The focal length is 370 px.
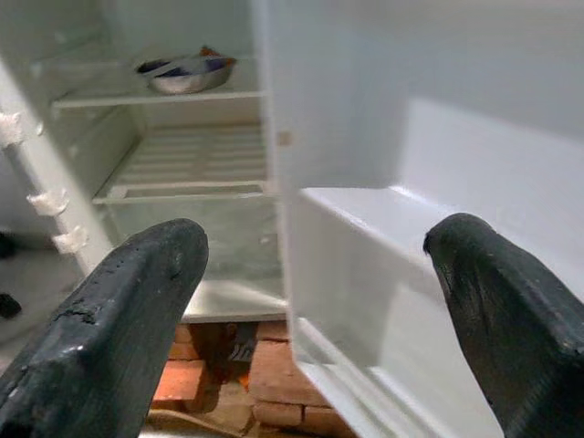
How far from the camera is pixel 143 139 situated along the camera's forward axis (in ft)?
2.665

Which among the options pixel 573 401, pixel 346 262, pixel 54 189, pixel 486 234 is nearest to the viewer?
pixel 573 401

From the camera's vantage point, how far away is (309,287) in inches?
17.59

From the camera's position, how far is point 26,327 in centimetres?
99.0

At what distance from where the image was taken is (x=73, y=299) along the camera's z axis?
61mm

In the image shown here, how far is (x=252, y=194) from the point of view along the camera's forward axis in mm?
630

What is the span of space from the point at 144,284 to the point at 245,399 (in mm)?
834

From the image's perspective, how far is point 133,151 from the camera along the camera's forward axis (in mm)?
767

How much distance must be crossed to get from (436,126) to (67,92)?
54.9 centimetres

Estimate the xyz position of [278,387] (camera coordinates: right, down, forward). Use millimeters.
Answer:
(-21, 304, 653)

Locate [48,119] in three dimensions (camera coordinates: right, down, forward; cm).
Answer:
(-35.4, -14.3, 53.4)

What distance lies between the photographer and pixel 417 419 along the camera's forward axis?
44.7cm

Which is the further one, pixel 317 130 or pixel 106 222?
pixel 106 222

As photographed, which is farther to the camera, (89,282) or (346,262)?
(346,262)

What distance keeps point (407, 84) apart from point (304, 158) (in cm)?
11.1

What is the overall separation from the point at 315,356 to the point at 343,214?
0.876 feet

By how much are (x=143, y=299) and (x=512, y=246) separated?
74 mm

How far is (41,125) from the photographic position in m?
0.519

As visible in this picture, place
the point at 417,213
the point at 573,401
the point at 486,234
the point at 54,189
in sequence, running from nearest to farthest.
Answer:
the point at 573,401
the point at 486,234
the point at 417,213
the point at 54,189

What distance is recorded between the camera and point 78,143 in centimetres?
59.9

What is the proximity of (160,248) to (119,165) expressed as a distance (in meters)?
0.715

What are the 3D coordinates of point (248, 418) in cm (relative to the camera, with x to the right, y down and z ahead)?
(-8.8, 42.5, 77.3)
